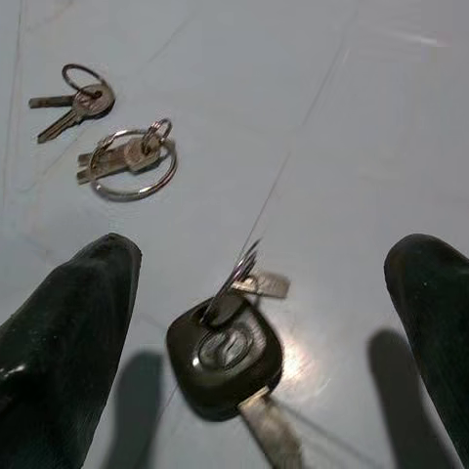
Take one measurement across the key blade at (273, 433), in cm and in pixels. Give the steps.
Real size ≈ 1.0 cm
Edges: (258, 443), (288, 424)
Size in pixels = √((288 - 258)² + (443 - 424)²) = 36 px
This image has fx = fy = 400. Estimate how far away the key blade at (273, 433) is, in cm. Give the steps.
Depth = focal length × real size / size in pixels = 400 × 1.0 / 36 = 11.1 cm
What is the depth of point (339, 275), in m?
0.147
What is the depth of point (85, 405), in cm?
7.0
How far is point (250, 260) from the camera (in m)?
0.152
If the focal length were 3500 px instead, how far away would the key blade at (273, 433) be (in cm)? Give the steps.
Depth = focal length × real size / size in pixels = 3500 × 1.0 / 36 = 97.2 cm
